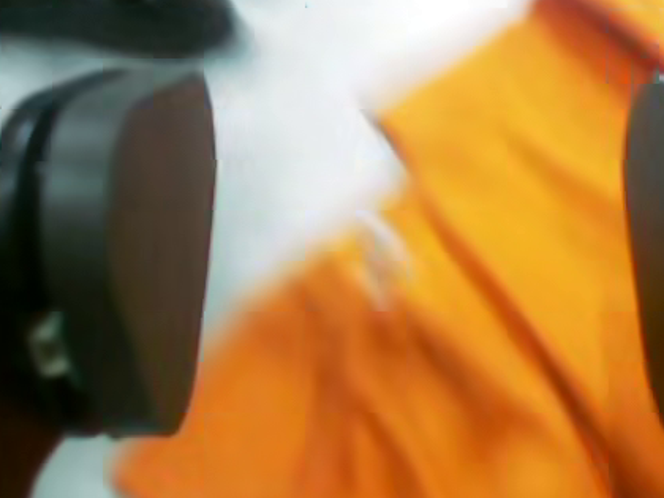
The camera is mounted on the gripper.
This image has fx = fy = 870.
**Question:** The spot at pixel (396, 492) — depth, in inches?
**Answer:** 9.0 in

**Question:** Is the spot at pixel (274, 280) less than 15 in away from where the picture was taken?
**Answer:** Yes

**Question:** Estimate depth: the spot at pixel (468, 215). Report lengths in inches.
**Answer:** 10.0 in

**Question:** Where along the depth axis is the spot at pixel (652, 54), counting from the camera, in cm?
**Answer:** 25.7 cm

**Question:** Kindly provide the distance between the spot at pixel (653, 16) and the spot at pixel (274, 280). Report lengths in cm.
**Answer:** 14.5 cm

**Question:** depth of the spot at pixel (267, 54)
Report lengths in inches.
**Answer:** 11.7 in

